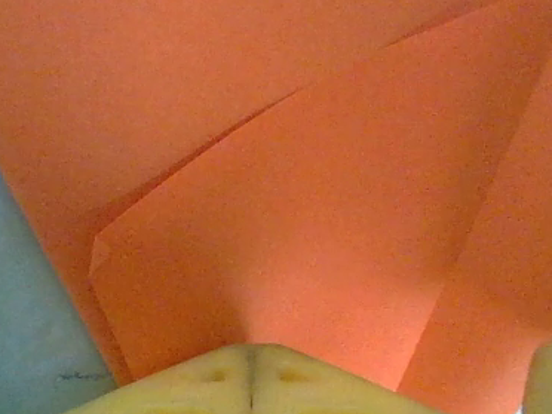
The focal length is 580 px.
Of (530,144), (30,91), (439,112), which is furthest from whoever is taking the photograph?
(530,144)

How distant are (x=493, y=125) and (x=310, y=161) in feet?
0.161

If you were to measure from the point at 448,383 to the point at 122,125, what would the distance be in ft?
0.294

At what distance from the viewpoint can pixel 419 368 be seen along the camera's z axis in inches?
4.93

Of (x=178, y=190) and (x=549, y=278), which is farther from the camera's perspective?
(x=549, y=278)

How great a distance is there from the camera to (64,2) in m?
0.062

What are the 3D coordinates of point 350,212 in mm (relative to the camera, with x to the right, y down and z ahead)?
(12, 1, 99)

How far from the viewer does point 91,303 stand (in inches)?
2.96

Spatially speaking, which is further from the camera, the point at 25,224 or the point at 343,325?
the point at 343,325

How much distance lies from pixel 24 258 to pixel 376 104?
5.9 cm

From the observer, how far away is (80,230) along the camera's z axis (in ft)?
0.234

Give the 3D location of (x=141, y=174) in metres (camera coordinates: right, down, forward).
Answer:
(-0.017, -0.004, 0.074)

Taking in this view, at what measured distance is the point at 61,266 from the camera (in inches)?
2.81

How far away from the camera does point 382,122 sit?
0.098 meters

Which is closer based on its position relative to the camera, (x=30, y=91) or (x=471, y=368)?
(x=30, y=91)

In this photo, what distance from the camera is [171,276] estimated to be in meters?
0.081

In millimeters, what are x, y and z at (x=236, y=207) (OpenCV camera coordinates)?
(-6, 0, 84)

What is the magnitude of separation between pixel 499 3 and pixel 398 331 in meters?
0.066

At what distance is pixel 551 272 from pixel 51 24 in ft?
0.356

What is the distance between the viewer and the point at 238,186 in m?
0.083

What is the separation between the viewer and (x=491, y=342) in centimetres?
12.6

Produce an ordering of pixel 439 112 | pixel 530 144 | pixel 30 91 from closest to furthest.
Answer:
1. pixel 30 91
2. pixel 439 112
3. pixel 530 144
